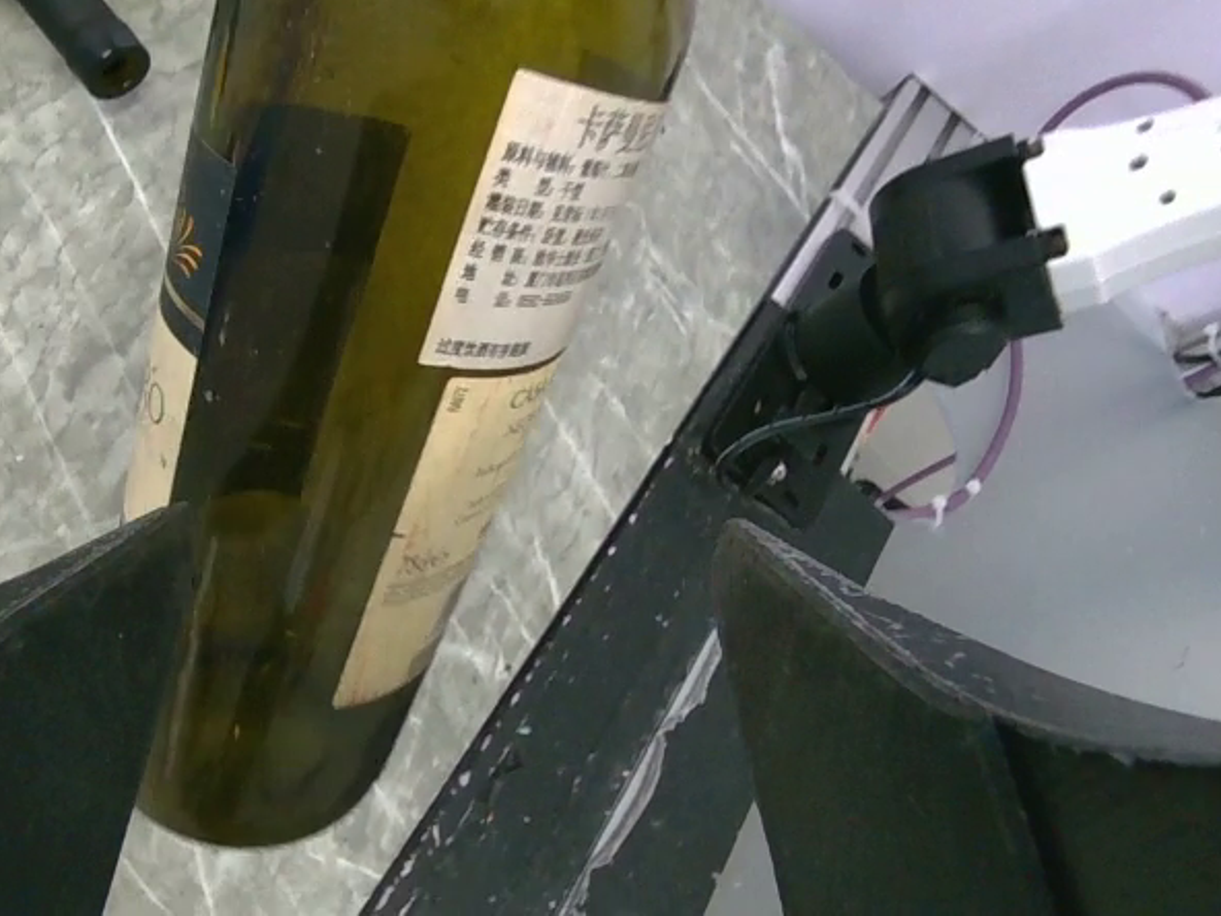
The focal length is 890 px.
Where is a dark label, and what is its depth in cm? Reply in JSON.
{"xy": [209, 178], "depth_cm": 13.1}
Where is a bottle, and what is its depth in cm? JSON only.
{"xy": [444, 60], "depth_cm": 11.4}
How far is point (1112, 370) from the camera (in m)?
0.606
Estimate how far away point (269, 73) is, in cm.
12.0
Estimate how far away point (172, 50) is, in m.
0.423
